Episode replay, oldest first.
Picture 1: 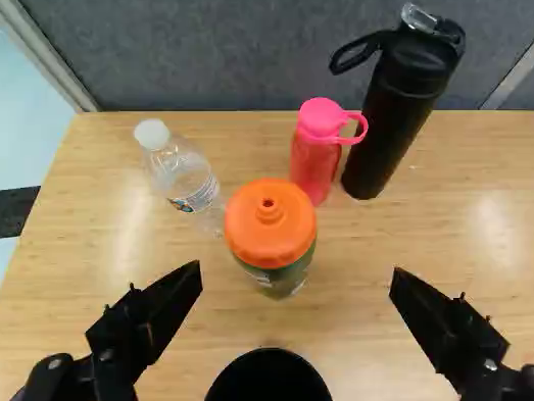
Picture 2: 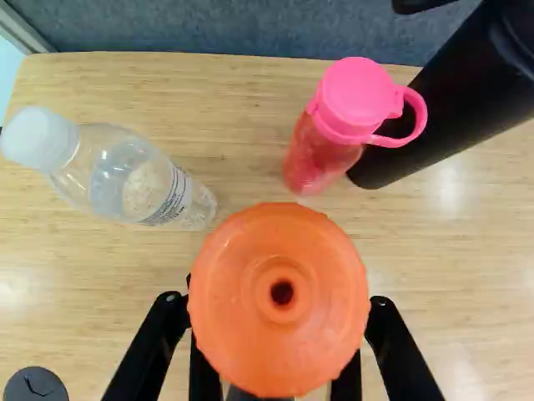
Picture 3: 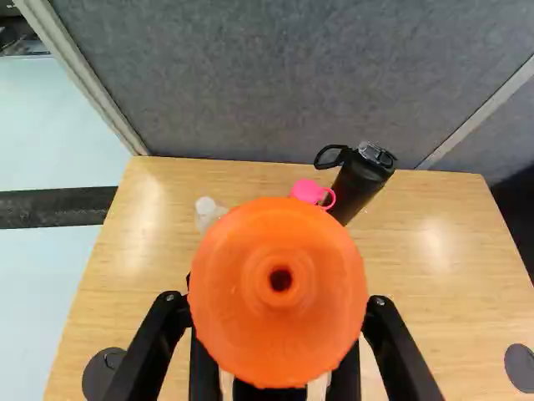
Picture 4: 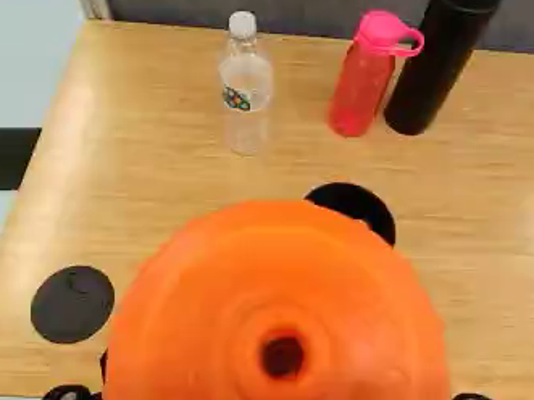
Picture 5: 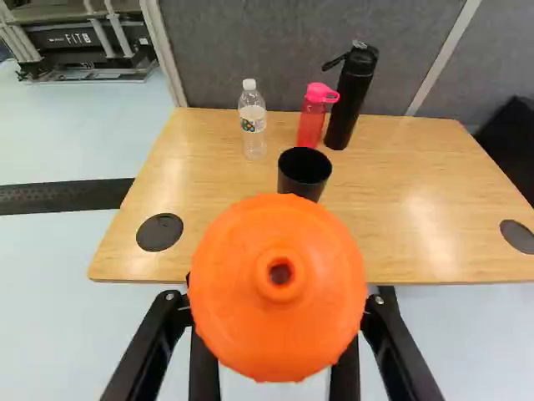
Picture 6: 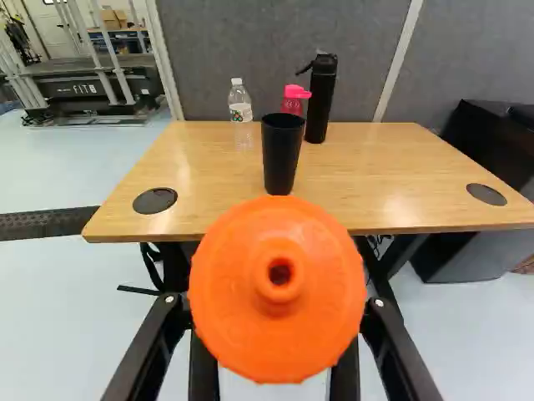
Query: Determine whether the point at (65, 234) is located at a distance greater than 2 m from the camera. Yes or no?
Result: no
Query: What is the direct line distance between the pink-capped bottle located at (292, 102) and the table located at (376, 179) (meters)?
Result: 0.334 m
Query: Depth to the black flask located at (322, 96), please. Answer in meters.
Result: 0.602 m
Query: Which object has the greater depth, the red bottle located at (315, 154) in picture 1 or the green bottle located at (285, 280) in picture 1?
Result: the red bottle
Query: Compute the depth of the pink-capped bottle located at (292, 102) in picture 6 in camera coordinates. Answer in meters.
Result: 0.601 m
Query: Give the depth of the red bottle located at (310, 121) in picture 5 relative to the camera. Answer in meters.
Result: 0.530 m
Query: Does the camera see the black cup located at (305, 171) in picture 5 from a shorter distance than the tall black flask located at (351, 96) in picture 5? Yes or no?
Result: yes
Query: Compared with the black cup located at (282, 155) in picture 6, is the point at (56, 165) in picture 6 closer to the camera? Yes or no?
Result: no
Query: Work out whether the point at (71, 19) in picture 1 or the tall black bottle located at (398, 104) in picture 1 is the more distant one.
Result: the point at (71, 19) in picture 1
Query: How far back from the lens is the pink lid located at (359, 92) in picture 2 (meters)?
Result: 0.124 m
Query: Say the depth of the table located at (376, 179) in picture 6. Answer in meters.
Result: 0.550 m
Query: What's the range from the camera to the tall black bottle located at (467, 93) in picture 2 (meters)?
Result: 0.116 m
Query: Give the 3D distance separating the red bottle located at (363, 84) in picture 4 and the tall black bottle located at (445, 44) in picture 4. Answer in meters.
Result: 0.105 m
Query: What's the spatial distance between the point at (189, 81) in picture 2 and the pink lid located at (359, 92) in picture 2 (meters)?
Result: 0.291 m
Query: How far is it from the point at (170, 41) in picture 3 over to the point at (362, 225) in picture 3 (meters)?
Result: 0.559 m
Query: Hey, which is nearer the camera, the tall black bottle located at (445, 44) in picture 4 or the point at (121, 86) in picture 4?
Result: the tall black bottle located at (445, 44) in picture 4
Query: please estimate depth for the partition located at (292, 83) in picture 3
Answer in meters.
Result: 0.407 m
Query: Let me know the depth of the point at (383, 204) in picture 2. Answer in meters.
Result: 0.293 m
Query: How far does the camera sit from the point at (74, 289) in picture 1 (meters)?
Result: 0.371 m
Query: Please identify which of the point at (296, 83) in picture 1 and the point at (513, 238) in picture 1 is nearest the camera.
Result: the point at (513, 238) in picture 1
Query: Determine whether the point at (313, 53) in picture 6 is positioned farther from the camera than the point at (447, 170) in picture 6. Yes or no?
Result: yes
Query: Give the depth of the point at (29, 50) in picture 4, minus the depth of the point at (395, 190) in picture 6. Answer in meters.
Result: 1.193 m
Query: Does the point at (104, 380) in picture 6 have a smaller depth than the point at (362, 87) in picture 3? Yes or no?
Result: no
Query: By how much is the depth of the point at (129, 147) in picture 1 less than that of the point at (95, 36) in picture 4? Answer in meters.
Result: 0.194 m
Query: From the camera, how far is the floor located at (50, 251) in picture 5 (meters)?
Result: 1.146 m
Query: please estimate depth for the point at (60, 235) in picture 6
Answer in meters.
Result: 1.278 m
